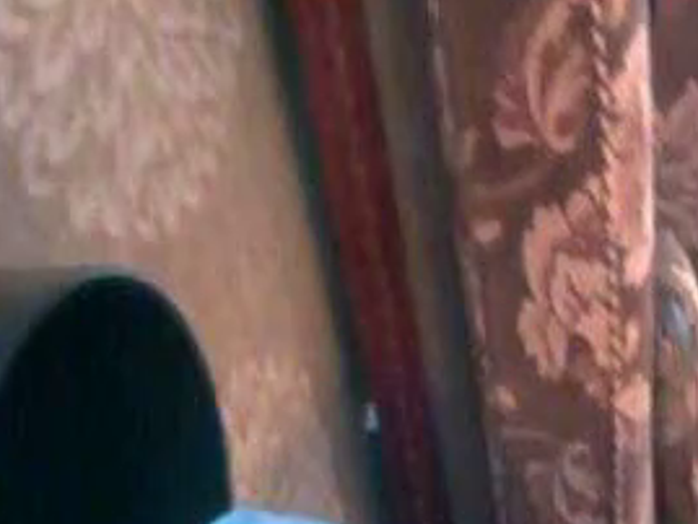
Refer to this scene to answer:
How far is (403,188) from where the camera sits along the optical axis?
106.2 centimetres

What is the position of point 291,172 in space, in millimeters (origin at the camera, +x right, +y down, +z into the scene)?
(-70, -86, 1148)

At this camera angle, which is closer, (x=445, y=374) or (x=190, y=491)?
(x=190, y=491)

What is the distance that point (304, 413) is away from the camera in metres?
1.170

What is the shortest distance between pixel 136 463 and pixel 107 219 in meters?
0.341

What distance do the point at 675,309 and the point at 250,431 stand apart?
669 mm

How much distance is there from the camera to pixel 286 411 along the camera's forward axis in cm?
112.5

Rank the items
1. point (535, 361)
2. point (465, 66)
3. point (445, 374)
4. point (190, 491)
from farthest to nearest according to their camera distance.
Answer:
point (445, 374), point (535, 361), point (465, 66), point (190, 491)

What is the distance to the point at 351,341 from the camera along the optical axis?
4.211 ft

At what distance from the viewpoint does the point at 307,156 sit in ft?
3.875

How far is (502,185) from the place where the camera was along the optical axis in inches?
36.10

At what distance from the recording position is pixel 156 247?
0.894 metres

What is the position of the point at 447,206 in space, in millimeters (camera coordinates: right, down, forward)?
(122, -50, 1024)

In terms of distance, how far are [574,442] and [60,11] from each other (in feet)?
2.237

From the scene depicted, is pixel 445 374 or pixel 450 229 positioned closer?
pixel 450 229

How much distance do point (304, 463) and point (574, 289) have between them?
42.3cm

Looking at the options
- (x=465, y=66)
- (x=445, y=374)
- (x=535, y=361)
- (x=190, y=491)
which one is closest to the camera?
(x=190, y=491)

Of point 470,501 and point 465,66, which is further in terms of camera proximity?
point 470,501

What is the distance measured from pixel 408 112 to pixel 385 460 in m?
0.456

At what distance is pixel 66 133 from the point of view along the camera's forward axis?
790mm

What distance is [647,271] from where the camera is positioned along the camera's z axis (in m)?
1.023

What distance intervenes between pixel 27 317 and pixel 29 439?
17.5cm

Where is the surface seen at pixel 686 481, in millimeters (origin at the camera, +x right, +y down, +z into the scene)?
(540, 261, 1275)
